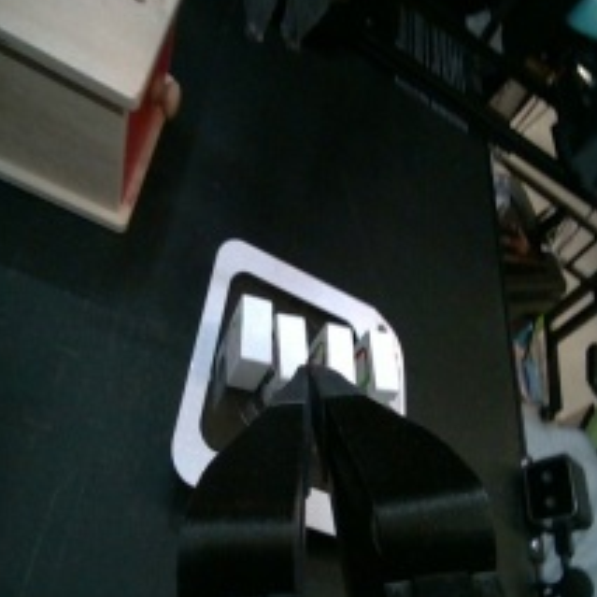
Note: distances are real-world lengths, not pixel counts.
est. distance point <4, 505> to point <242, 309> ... 0.160 m
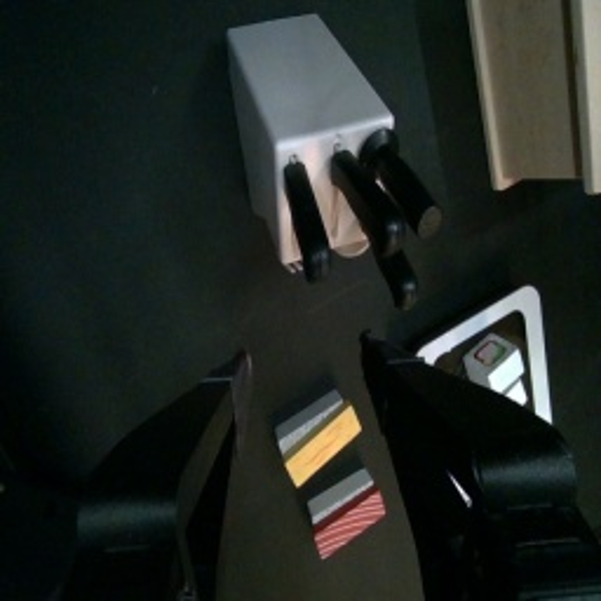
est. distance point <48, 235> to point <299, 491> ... 0.285 m
